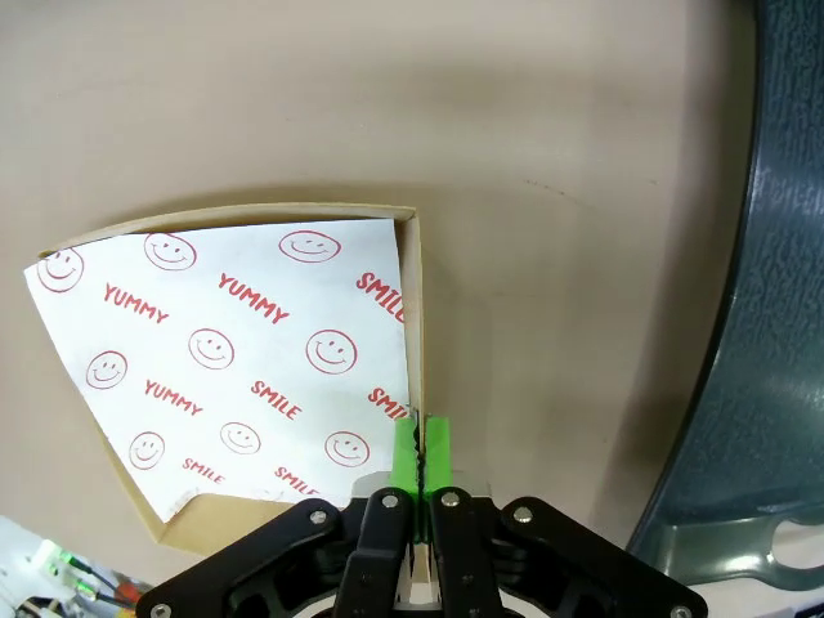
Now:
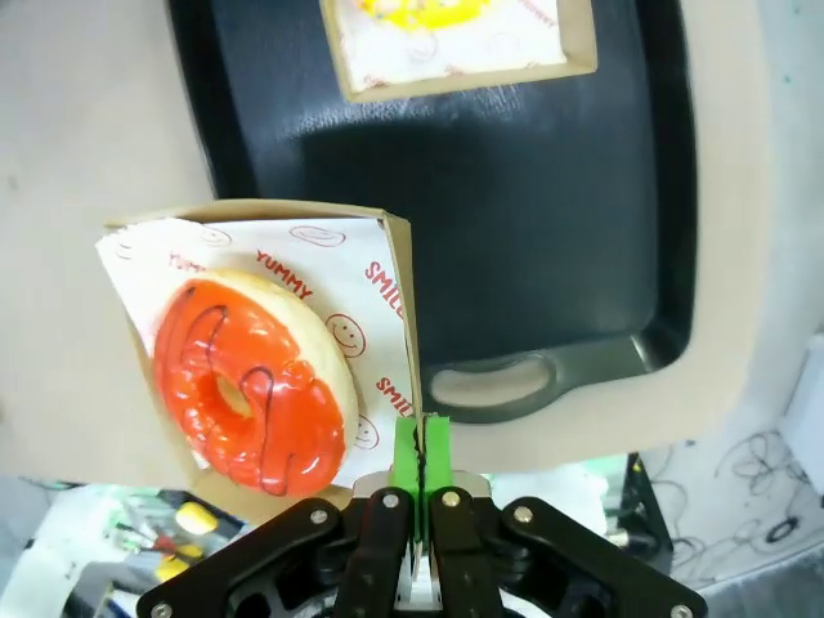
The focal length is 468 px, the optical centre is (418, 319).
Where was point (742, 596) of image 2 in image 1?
out of view
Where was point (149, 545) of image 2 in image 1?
[109, 593]
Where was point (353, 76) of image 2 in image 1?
out of view
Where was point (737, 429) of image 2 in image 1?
hidden
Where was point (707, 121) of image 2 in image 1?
out of view
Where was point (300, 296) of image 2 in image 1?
moved
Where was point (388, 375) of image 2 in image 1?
moved
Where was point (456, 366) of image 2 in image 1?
[794, 517]
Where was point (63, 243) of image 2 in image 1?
[162, 132]
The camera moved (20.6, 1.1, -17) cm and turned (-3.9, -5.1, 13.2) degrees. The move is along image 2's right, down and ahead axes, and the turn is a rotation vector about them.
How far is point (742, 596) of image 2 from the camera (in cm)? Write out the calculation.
Same point in image 1: out of view, so can't triangulate
Estimated depth ≈ 209.1 cm
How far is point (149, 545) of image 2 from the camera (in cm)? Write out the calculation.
Same point in image 1: (109, 593)
Lens distortion: too large to triangulate
Estimated depth ≈ 69.7 cm
